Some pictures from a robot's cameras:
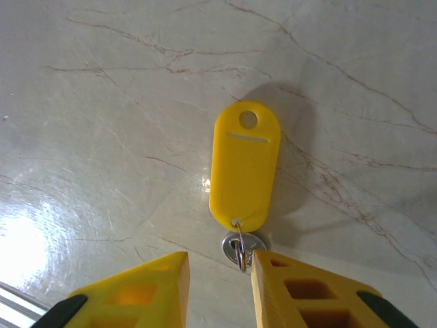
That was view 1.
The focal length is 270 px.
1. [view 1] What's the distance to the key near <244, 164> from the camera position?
roughly 3.5 in
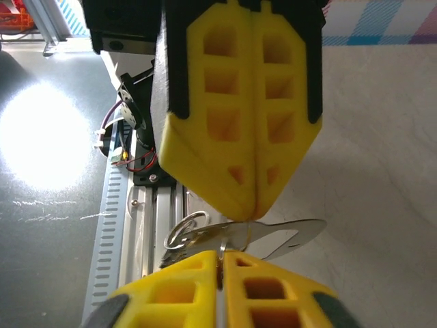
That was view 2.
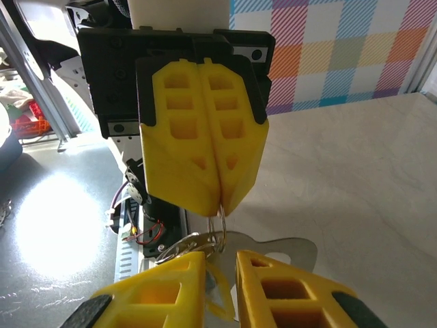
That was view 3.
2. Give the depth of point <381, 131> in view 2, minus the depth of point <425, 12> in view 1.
17.8 in
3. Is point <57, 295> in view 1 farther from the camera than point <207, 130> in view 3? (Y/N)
Y
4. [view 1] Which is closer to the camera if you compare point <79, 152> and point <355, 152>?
point <355, 152>
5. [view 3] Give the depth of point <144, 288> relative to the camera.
roughly 2.8 in
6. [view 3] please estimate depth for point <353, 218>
roughly 19.5 in
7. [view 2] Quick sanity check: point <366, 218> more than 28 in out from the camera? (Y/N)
N
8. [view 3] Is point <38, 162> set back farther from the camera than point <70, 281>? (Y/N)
Y
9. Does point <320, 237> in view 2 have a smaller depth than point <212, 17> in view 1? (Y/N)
N
